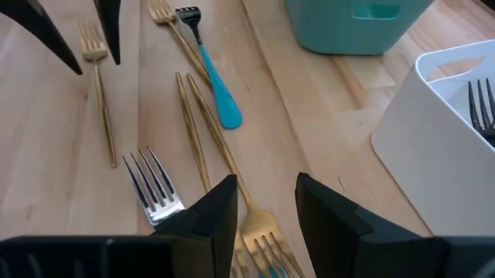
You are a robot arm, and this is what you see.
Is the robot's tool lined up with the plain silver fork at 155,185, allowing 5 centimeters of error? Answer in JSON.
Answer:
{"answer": false}
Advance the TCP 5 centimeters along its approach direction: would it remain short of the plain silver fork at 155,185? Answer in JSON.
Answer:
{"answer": true}
